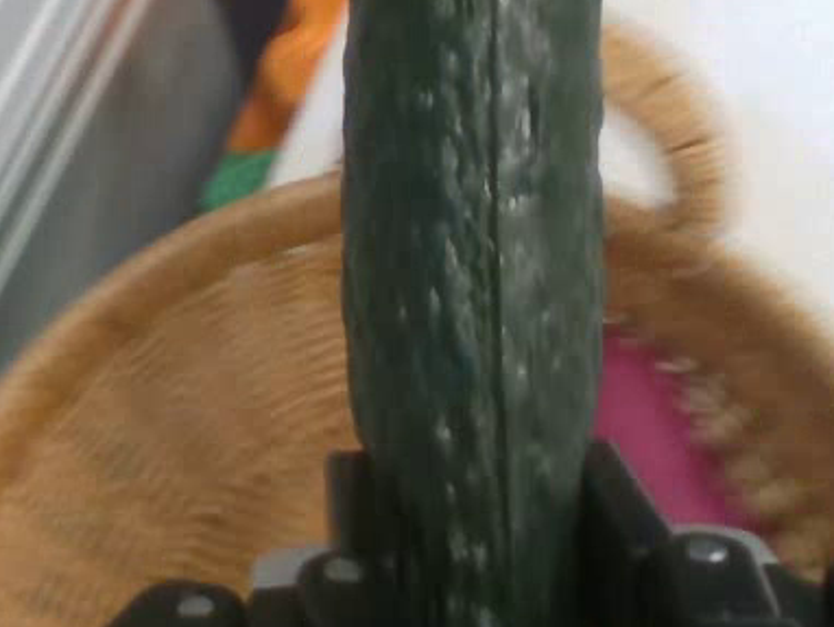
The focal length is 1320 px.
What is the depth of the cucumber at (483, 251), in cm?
16.4
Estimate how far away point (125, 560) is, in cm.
40.6
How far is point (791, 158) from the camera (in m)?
0.434
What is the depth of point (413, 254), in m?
0.159
